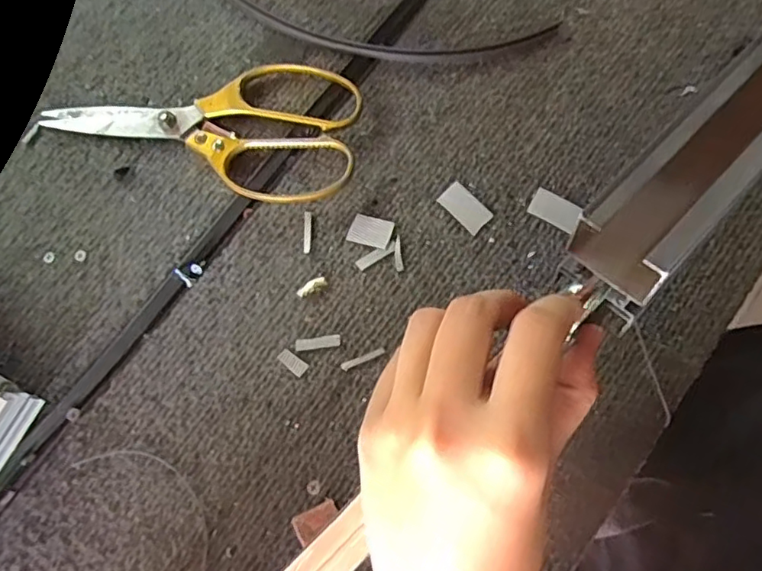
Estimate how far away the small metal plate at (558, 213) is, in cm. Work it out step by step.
Opposite edges: (531, 197), (578, 222)
Real size parallel to the image plane ≈ 3.1 cm
Size in pixels = √((578 - 531)² + (222 - 197)²) = 53 px
Focal length ≈ 590 px
Depth = focal length · real size / size in pixels = 590 · 3.1 / 53 = 34.5 cm
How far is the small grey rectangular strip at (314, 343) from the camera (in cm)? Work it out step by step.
Opposite edges: (294, 346), (340, 339)
Real size parallel to the image plane ≈ 2.6 cm
Size in pixels = √((340 - 294)² + (346 - 339)²) = 47 px
Depth = focal length · real size / size in pixels = 590 · 2.6 / 47 = 32.6 cm
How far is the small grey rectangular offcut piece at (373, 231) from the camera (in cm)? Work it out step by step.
Opposite edges: (350, 226), (392, 237)
Real size parallel to the image plane ≈ 2.5 cm
Size in pixels = √((392 - 350)² + (237 - 226)²) = 43 px
Depth = focal length · real size / size in pixels = 590 · 2.5 / 43 = 34.3 cm
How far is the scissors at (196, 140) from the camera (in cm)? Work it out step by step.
Opposite edges: (34, 123), (353, 123)
Real size parallel to the image plane ≈ 19.3 cm
Size in pixels = 353 - 34 = 319 px
Depth = focal length · real size / size in pixels = 590 · 19.3 / 319 = 35.7 cm
